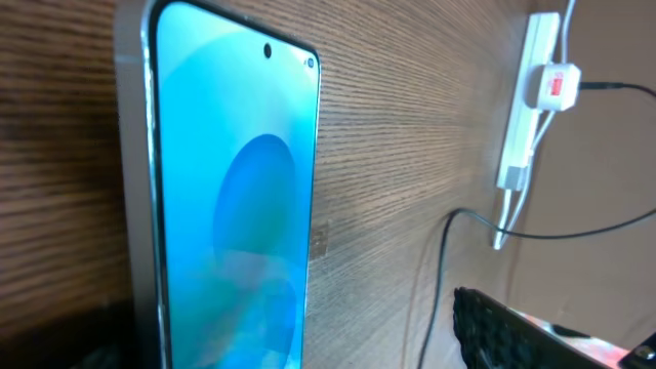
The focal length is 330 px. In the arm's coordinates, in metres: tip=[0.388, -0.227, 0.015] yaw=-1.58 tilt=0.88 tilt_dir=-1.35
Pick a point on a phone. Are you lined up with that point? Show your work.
Phone: pixel (217, 81)
Spot straight below the gripper: (274, 275)
Error right in the picture ≈ -0.020 m
Error up in the picture ≈ 0.061 m
Picture right, in the arm's axes = (cos(yaw), sin(yaw)) = (cos(-1.58), sin(-1.58)) = (-0.009, -1.000)
Picture up, in the arm's axes = (-sin(yaw), cos(yaw)) = (1.000, -0.009)
Move = error right · picture right + error up · picture up = -0.020 · (-0.009, -1.000) + 0.061 · (1.000, -0.009) = (0.061, 0.019) m
New position = tip + move = (0.388, -0.227) + (0.061, 0.019) = (0.449, -0.208) m
Length of the move = √(0.061² + 0.019²) = 0.064 m
Lined up (within 0.02 m)? 0.064 ≥ 0.02, so no
